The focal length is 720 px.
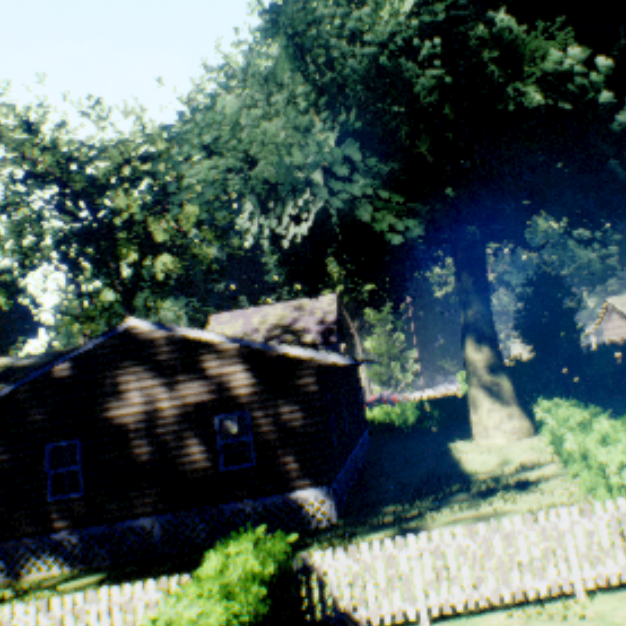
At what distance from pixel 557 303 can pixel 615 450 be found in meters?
32.7

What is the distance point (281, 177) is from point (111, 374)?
9.26 metres

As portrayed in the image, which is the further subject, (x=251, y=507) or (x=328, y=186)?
(x=328, y=186)

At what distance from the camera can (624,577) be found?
38.7 feet

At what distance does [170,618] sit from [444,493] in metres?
15.3

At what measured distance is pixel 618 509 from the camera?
13.1 metres

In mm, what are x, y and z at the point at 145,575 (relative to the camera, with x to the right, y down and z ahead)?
(-4046, 6404, 20012)

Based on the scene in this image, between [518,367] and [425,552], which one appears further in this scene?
[518,367]

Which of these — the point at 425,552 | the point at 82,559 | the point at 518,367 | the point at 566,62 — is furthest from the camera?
the point at 518,367

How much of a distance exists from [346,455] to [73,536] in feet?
30.9

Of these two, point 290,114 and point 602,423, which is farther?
point 290,114

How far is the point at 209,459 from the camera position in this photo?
22.4 metres

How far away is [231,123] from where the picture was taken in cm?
2763

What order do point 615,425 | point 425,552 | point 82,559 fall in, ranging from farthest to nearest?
point 82,559 > point 615,425 > point 425,552

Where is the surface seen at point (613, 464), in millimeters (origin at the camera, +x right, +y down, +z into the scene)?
(5125, 2512, 12219)

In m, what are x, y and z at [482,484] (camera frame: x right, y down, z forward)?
(5.50, 5.32, 23.52)

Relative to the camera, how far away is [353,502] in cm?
2480

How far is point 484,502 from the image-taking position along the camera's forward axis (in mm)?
20721

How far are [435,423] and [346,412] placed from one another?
17.1 metres

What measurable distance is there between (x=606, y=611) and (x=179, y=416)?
46.3 ft

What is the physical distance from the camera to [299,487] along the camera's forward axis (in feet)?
72.1

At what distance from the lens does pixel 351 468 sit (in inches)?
1160

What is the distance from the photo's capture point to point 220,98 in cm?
2914
